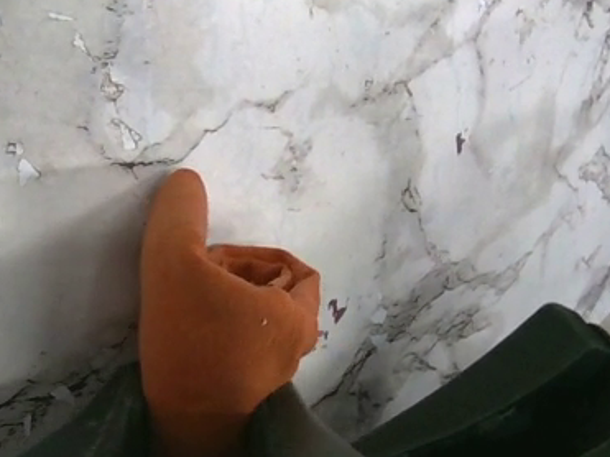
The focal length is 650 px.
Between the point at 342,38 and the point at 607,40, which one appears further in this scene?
the point at 607,40

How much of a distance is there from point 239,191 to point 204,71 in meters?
0.031

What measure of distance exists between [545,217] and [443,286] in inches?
3.44

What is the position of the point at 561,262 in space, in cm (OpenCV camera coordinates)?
(13.0, 1.8, 34.5)

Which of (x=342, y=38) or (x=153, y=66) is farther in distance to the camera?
(x=342, y=38)

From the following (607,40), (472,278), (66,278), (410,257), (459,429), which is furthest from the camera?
(607,40)

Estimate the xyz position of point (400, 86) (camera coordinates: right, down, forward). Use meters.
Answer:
(0.028, -0.042, 0.204)

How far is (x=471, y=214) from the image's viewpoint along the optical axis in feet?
0.845

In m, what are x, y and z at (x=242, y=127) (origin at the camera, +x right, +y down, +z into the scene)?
(-0.015, -0.024, 0.159)

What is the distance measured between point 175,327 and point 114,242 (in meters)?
0.031

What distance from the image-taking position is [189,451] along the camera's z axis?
0.383ft

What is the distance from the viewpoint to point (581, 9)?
0.290m

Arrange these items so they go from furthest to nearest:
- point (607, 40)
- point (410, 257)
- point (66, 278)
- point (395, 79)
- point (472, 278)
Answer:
point (607, 40), point (472, 278), point (410, 257), point (395, 79), point (66, 278)

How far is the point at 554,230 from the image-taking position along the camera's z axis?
327 mm

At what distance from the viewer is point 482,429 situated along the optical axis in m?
0.181

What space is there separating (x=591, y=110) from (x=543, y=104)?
0.180 feet

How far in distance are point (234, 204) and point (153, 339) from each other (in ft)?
0.170

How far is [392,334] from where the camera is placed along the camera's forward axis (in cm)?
23.4

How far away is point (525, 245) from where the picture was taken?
30.5 cm

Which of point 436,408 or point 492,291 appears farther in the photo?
point 492,291

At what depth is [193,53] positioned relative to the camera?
14.3 centimetres

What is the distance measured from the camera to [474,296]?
0.910 feet

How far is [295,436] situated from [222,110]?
8.4 centimetres
